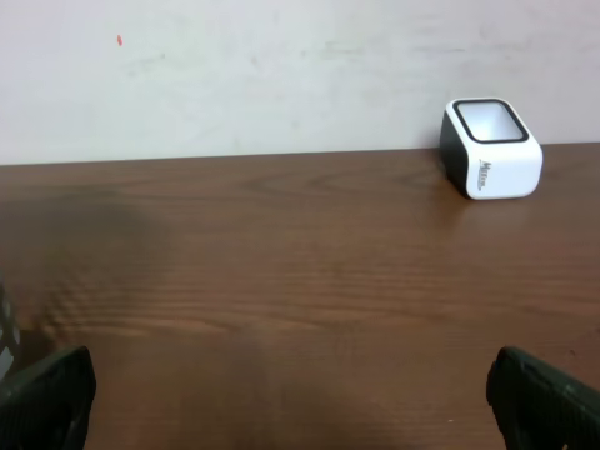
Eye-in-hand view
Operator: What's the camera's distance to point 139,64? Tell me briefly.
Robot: Estimated at 52.6 cm.
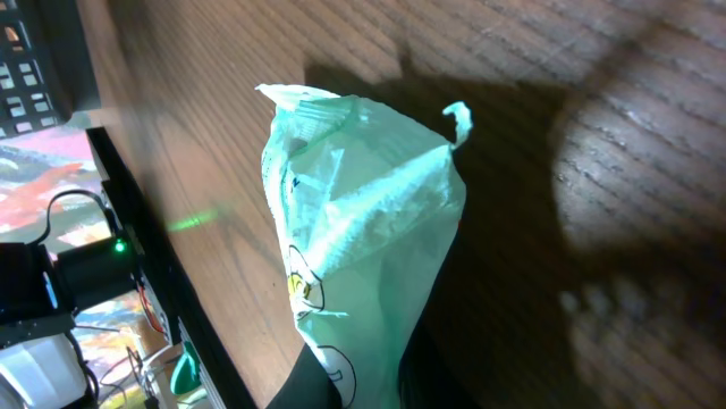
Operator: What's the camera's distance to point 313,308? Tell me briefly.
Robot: Estimated at 6.9 cm.
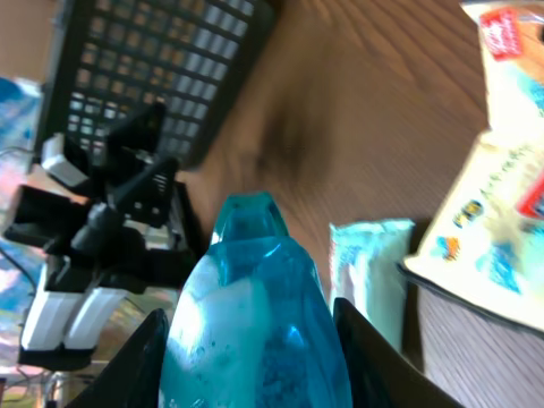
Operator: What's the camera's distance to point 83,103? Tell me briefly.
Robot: Estimated at 49.4 cm.
